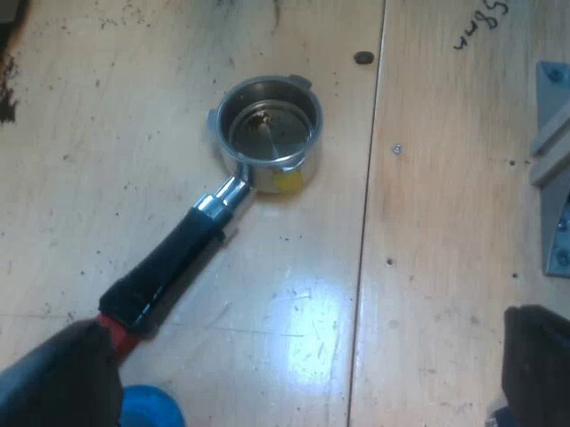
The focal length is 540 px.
measured depth of point (270, 140): 310 millimetres
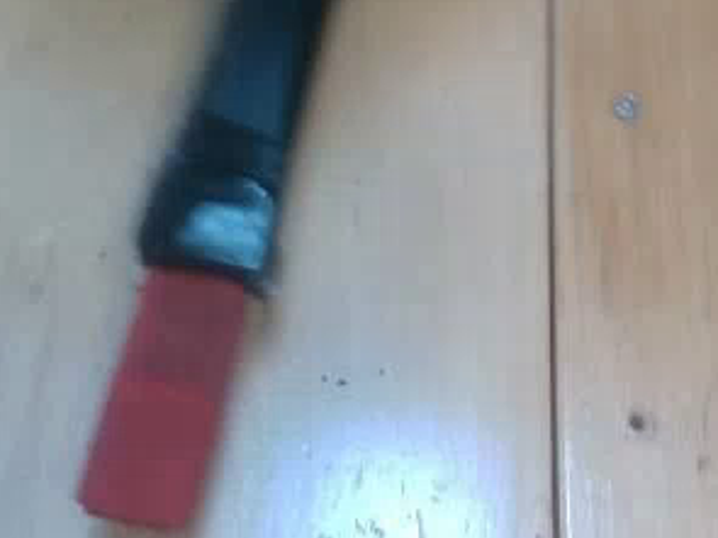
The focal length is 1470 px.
measured depth of point (161, 349): 304 millimetres
